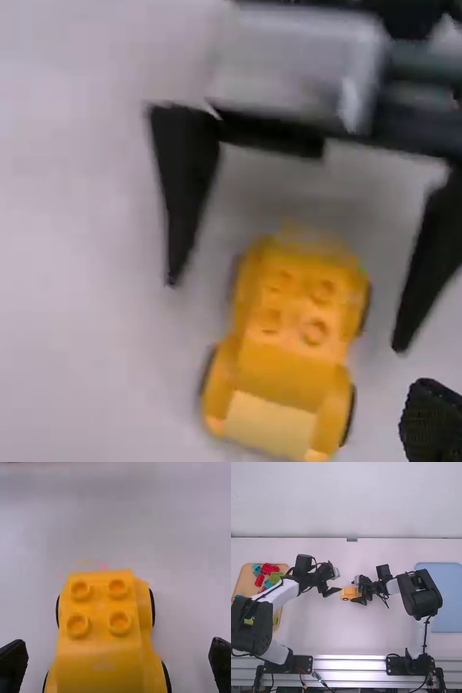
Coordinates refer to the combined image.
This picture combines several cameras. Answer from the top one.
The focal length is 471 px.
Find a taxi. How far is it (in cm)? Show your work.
Pixel: (286, 355)
Edge pixels: (263, 450), (321, 243)
Span in pixels = sqrt((321 - 263)**2 + (450 - 243)**2) = 215 px
True span ~ 8.3 cm
Depth = focal length * true span / span in pixels = 471 * 8.3 / 215 = 18.2 cm
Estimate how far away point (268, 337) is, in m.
0.169
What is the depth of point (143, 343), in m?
0.218
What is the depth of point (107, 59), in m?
0.309
